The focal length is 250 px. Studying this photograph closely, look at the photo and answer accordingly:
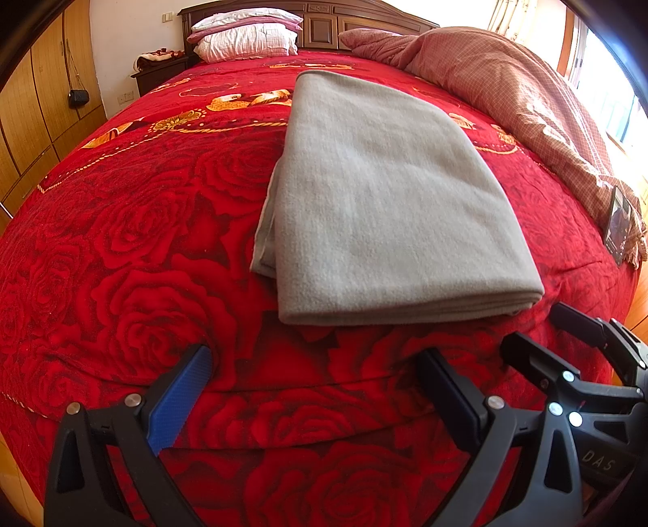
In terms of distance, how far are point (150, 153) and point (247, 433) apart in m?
0.258

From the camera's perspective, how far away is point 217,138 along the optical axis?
0.638ft

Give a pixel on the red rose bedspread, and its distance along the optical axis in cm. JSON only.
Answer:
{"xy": [121, 251], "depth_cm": 11.4}

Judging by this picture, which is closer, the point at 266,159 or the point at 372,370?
the point at 372,370

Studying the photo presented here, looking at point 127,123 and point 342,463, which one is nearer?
point 342,463

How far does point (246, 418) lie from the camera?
0.085 meters

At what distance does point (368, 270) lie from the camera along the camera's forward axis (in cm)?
8.6

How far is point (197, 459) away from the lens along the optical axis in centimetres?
7.4

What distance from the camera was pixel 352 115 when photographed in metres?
0.133

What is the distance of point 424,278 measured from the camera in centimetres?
8.5

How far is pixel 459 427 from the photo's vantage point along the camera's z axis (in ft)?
0.203

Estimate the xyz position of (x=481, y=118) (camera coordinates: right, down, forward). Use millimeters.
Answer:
(414, -390, 409)

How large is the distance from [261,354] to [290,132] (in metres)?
0.112

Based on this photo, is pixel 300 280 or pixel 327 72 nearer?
pixel 300 280

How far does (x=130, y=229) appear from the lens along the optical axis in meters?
0.123

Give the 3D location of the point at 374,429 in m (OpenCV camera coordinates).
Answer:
(0.026, 0.063, 0.087)

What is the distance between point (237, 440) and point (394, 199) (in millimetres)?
125

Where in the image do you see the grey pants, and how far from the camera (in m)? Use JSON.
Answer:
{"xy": [385, 202], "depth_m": 0.105}

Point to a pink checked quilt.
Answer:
(506,93)

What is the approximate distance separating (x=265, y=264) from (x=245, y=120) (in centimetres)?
20.9
